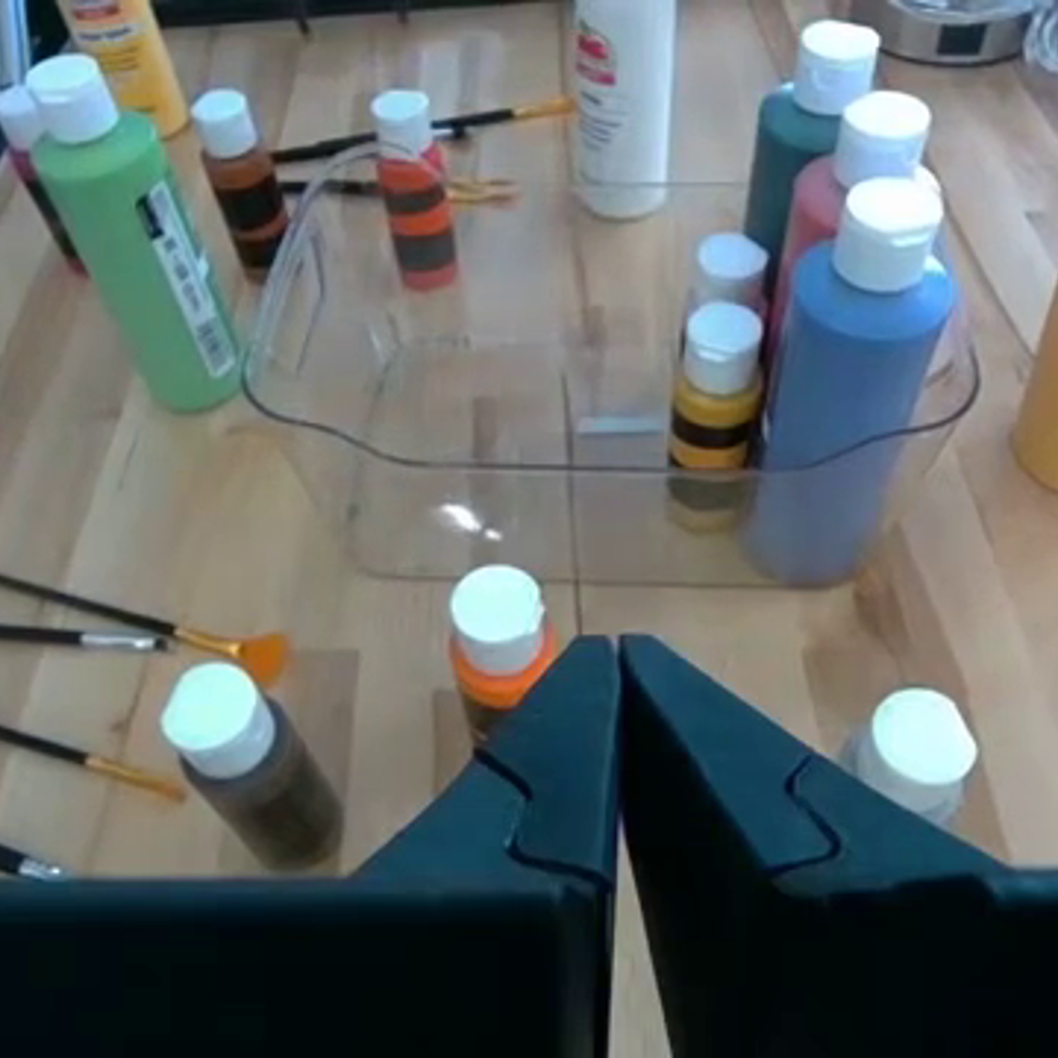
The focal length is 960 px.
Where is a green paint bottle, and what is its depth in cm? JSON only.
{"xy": [98, 157], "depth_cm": 36.6}
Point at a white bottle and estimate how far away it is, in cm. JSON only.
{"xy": [627, 98], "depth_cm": 48.4}
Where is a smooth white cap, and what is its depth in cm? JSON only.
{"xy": [836, 54], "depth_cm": 32.8}
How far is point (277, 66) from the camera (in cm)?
67.4
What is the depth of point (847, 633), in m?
0.378
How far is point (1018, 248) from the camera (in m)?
0.512
